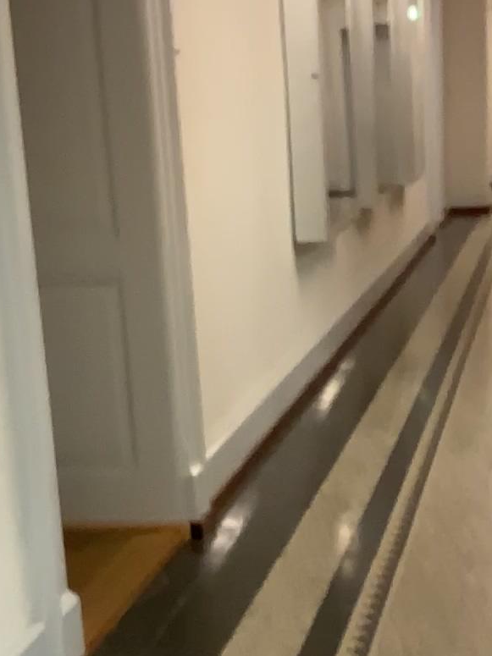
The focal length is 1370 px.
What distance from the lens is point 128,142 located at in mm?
4318

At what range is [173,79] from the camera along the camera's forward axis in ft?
14.5

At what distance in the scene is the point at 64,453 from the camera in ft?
14.7

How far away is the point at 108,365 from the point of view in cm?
442

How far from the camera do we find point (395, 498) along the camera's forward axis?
479cm

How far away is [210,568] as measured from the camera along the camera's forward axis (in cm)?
421

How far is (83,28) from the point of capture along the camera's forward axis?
14.0 feet
